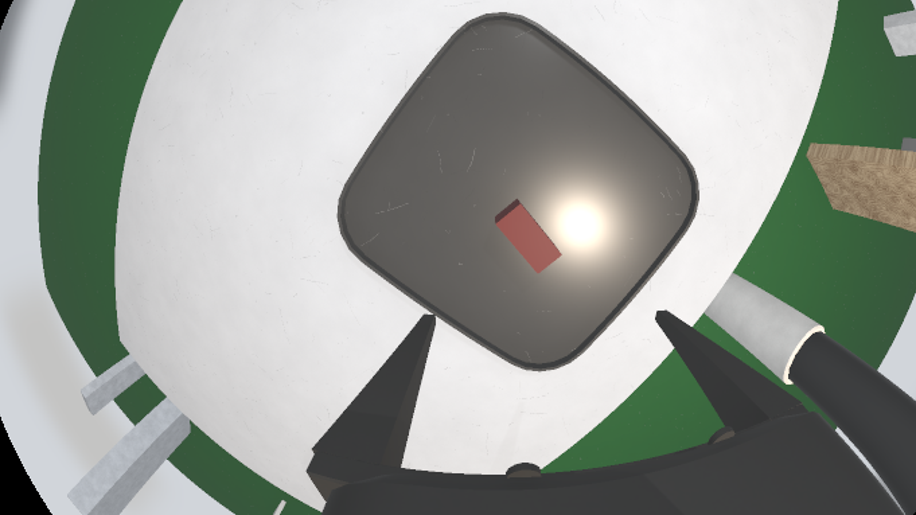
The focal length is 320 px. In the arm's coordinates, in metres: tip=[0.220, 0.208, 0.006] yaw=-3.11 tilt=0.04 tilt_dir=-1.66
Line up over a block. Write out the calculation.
Block: pixel (527, 235)
Where the gripper would land: (523, 243)
Error right in the picture ≈ 0.003 m
Error up in the picture ≈ 0.004 m
Picture right, in the arm's axes = (cos(yaw), sin(yaw)) = (cos(-3.11), sin(-3.11)) = (-1.000, -0.032)
Picture up, in the arm's axes = (-sin(yaw), cos(yaw)) = (0.032, -1.000)
Move = error right · picture right + error up · picture up = 0.003 · (-1.000, -0.032) + 0.004 · (0.032, -1.000) = (-0.003, -0.004) m
Goal = tip + move = (0.220, 0.208) + (-0.003, -0.004) = (0.217, 0.204) m
Distance to move = √((-0.003)² + (-0.004)²) = 0.005 m
Already lined up (within 0.02 m)? 0.005 < 0.02, so yes
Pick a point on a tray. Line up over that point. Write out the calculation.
Tray: pixel (531, 149)
Where the gripper would land: (523, 243)
Error right in the picture ≈ 0.007 m
Error up in the picture ≈ 0.059 m
Picture right, in the arm's axes = (cos(yaw), sin(yaw)) = (cos(-3.11), sin(-3.11)) = (-1.000, -0.032)
Picture up, in the arm's axes = (-sin(yaw), cos(yaw)) = (0.032, -1.000)
Move = error right · picture right + error up · picture up = 0.007 · (-1.000, -0.032) + 0.059 · (0.032, -1.000) = (-0.005, -0.059) m
Goal = tip + move = (0.220, 0.208) + (-0.005, -0.059) = (0.215, 0.149) m
Distance to move = √((-0.005)² + (-0.059)²) = 0.059 m
Already lined up (within 0.02 m)? 0.059 ≥ 0.02, so no
